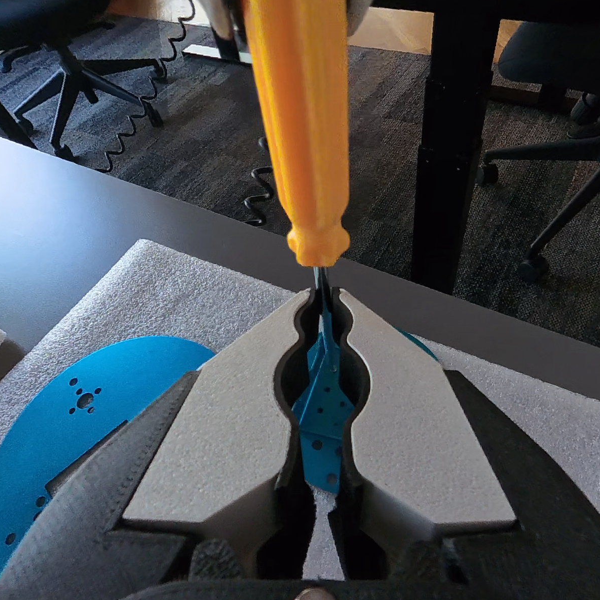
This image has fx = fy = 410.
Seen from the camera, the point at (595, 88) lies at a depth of seventy-six centimetres.
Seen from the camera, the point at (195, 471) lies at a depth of seven centimetres.
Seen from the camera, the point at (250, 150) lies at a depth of one hundred fifty-eight centimetres.
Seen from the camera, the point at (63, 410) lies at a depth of twenty centimetres.
